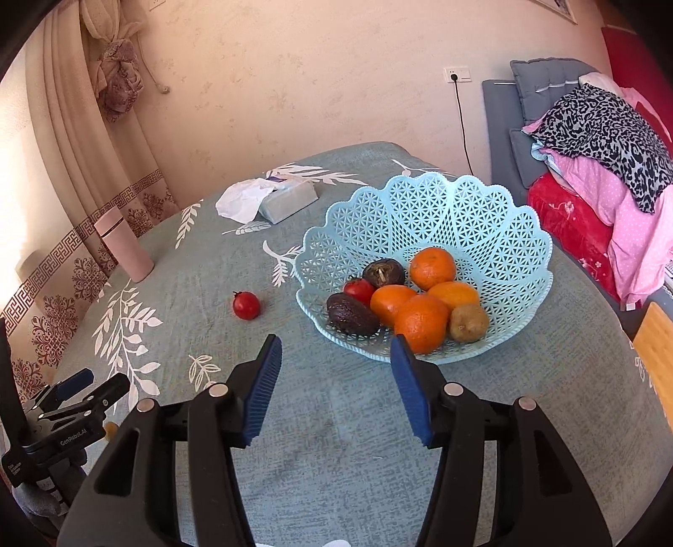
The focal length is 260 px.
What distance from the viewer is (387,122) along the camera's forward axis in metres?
1.055

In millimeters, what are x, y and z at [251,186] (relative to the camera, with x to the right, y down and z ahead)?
(-142, -157, 417)

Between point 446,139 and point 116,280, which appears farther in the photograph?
point 446,139

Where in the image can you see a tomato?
(359, 290)

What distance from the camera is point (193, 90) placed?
30.96 inches

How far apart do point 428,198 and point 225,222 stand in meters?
0.389

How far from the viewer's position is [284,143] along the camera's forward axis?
1033mm

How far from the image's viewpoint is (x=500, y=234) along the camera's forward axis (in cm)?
20.8

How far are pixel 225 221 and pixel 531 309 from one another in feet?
1.679

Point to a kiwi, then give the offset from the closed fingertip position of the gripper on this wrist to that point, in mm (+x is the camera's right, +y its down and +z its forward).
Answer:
(469, 323), offset (84, -7, 14)

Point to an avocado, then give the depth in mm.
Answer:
(351, 314), 169 mm

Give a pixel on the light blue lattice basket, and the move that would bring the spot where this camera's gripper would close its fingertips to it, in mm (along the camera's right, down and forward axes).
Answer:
[484, 211], offset (153, -103, 97)

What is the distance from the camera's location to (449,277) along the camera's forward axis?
196 millimetres

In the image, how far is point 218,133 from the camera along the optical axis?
0.937 meters

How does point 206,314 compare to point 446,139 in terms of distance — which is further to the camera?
point 446,139

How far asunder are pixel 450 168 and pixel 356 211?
1.269 metres

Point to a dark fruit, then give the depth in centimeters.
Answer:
[384,272], 22.0 centimeters

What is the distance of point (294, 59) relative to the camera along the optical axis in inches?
31.97

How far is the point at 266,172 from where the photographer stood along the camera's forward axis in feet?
1.842

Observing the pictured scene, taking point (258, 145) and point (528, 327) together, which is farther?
point (258, 145)

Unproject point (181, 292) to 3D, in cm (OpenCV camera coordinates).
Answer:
(-22.8, 2.4, 34.3)
